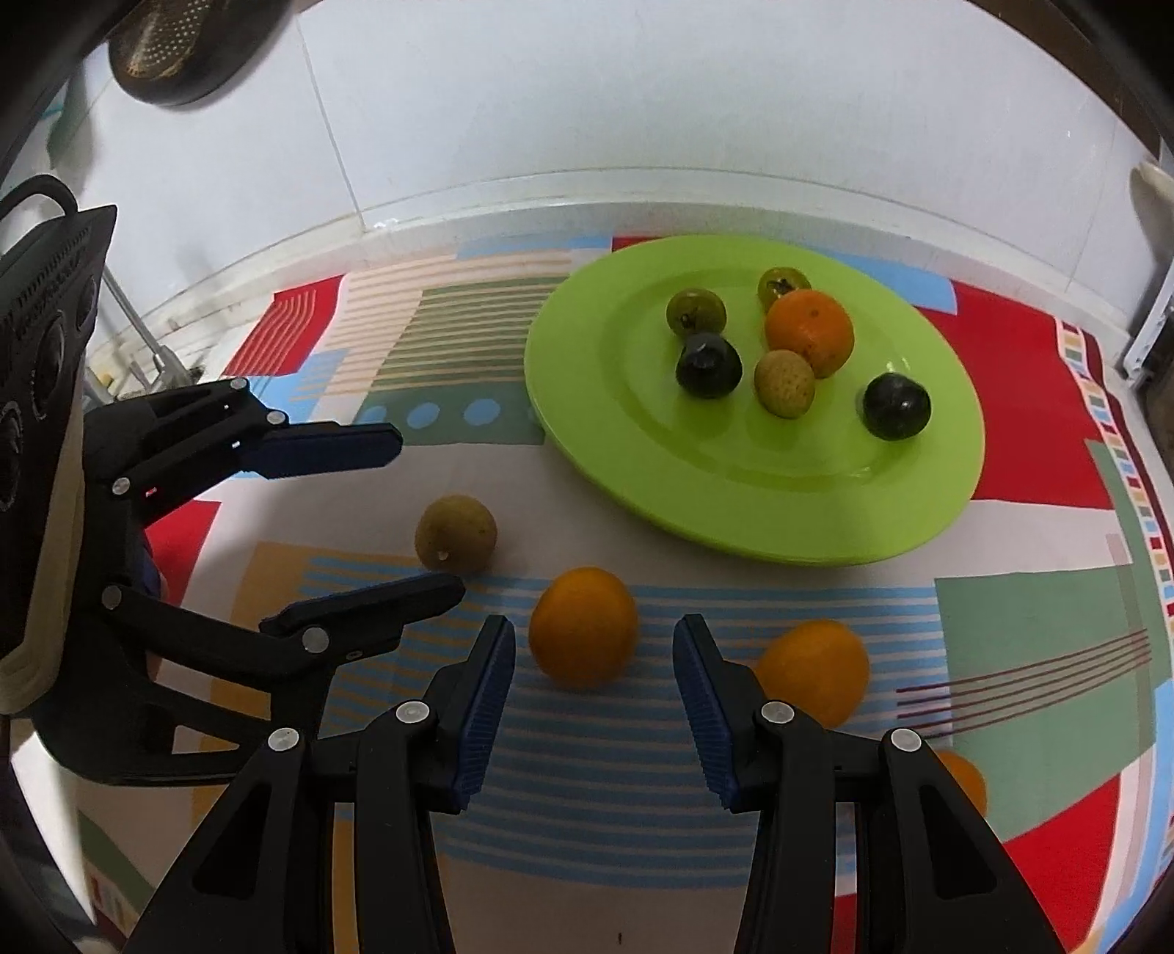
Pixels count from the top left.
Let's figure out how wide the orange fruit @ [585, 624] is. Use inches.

1.2 inches

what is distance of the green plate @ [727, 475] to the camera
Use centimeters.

15.9 centimeters

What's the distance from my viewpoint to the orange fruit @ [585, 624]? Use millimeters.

117 millimeters

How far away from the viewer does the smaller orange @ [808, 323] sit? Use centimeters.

16.5 centimeters

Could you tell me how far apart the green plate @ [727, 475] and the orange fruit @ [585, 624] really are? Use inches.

3.1 inches

